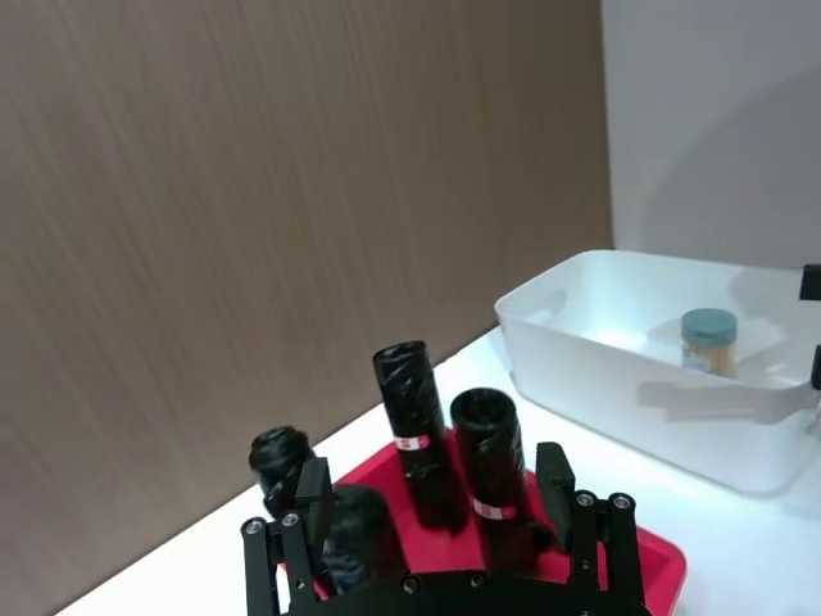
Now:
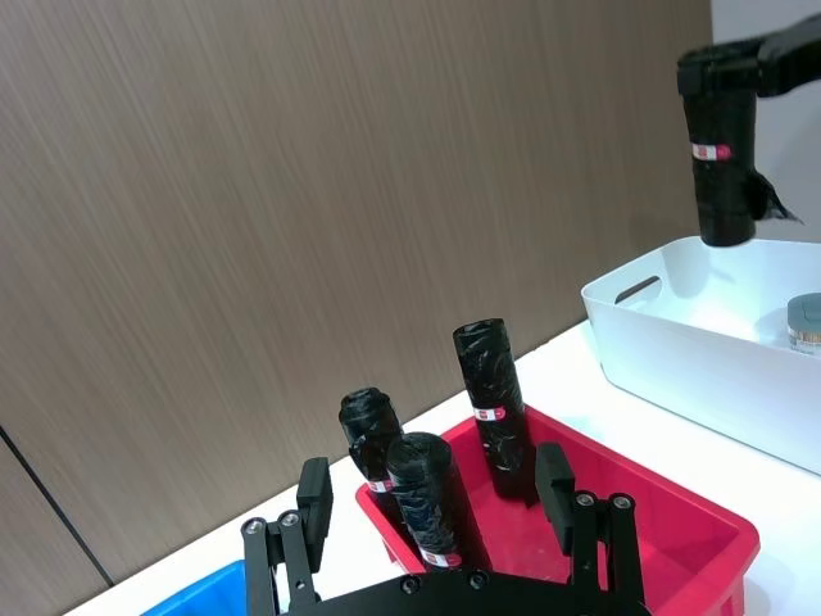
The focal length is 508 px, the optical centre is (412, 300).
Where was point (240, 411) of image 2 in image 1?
[120, 448]
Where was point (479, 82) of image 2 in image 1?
[392, 84]
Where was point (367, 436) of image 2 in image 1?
[284, 484]
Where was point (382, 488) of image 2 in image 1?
hidden
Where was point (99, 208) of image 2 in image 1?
out of view
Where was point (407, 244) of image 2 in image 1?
[315, 254]
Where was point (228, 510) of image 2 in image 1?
[105, 564]
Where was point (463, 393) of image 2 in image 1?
[373, 409]
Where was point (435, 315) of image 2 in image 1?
[345, 329]
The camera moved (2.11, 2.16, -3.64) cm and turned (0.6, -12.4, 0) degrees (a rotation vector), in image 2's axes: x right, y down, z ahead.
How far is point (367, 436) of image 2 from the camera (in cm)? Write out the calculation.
Match in image 1: (284, 484)
Lens distortion: small
With the camera's turn undone = (284, 484) rotated by (-0.6, 12.4, 0) degrees = (396, 484)
Disparity in y = 484 - 436 = 48 px
Pixels from centre = 484 - 300 = 184 px
Depth = (focal length * move down - pixels from centre * move ahead) / disparity = (508 * 2.16 - 184 * (-3.64)) / 48 = (1097.28 - (-669.76)) / 48 = 1767.04 / 48 = 36.8 cm
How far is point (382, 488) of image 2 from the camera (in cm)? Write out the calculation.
Match in image 1: hidden, so can't triangulate
Estimated depth: about 38.8 cm
